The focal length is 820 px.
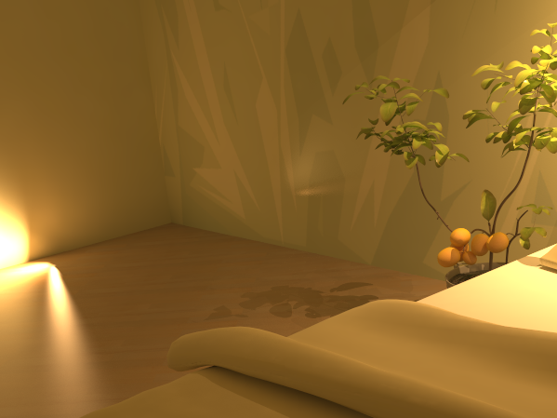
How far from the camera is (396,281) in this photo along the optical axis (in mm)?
3272

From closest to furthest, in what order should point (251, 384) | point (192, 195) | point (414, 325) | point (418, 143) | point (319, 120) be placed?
point (251, 384), point (414, 325), point (418, 143), point (319, 120), point (192, 195)

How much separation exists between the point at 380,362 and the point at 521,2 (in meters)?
1.65

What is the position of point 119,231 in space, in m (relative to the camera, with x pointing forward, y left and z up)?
(4.56, 0.89, -0.12)

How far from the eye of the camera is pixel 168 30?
171 inches

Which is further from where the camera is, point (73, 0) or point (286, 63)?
point (73, 0)

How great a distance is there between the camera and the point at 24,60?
13.5 feet

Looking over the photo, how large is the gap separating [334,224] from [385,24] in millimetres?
909

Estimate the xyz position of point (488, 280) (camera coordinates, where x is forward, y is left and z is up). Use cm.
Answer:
(198, -50, -17)

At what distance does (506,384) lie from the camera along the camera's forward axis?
1348 millimetres

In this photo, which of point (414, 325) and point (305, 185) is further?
point (305, 185)

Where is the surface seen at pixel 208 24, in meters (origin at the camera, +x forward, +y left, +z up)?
(4.05, 0.34, 0.89)

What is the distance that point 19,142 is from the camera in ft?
13.6

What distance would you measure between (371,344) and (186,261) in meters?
2.42

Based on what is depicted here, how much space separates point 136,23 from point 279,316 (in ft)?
7.16

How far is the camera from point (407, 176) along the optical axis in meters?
3.25

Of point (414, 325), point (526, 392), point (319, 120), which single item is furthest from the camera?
point (319, 120)

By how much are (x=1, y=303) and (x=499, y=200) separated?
2.13 metres

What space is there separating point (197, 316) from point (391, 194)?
0.92 m

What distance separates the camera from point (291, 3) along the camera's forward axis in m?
3.56

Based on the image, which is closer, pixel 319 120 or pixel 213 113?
pixel 319 120

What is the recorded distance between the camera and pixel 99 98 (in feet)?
14.5

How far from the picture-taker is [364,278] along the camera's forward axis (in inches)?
132
